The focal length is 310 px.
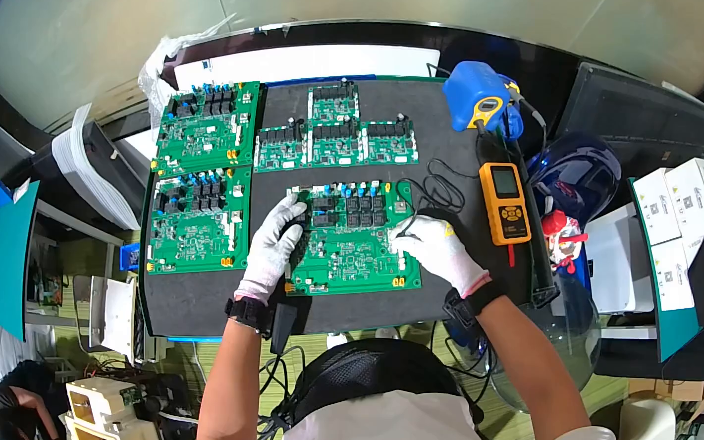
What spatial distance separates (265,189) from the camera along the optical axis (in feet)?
1.612

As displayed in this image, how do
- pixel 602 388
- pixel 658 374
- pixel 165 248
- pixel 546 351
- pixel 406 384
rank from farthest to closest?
pixel 602 388 → pixel 658 374 → pixel 165 248 → pixel 406 384 → pixel 546 351

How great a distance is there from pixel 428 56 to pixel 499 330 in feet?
2.512

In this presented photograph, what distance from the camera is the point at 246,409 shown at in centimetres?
27.8

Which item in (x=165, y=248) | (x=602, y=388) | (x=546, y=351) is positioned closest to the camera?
(x=546, y=351)

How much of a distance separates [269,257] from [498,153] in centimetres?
43.3

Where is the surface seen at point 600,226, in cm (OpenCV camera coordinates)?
(99.6, 0.9, 92.8)

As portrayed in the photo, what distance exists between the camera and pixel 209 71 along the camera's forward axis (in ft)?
2.629

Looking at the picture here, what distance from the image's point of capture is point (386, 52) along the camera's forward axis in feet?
2.714

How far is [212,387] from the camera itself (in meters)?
0.274

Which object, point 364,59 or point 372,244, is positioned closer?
point 372,244

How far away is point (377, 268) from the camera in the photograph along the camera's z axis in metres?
0.451

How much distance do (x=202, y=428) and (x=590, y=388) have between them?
1799 millimetres

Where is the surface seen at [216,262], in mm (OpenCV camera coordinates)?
(-217, 63, 445)

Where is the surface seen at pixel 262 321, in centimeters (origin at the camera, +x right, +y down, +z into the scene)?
(-11.9, 12.7, 36.5)

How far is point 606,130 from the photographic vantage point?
738 mm

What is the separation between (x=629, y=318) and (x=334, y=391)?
164.2cm

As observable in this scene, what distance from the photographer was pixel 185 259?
0.447 meters

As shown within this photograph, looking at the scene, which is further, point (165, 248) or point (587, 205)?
point (587, 205)

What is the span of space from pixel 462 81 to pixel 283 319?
19.02 inches

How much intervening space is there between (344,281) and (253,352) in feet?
0.569

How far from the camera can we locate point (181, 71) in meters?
0.777

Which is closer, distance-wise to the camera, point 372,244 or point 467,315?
point 467,315
